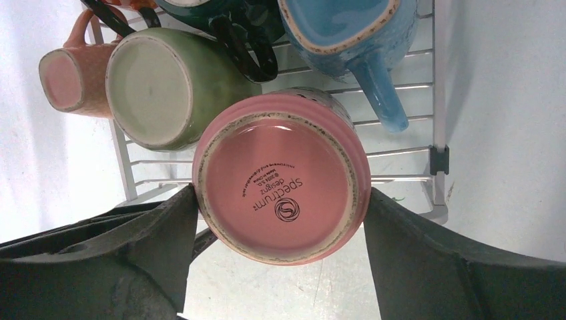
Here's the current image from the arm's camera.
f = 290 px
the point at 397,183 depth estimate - 27.9 cm
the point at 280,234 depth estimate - 12.8 cm
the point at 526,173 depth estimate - 24.1 cm
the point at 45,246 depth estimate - 11.5 cm
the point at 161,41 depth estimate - 17.3 cm
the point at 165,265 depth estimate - 9.3 cm
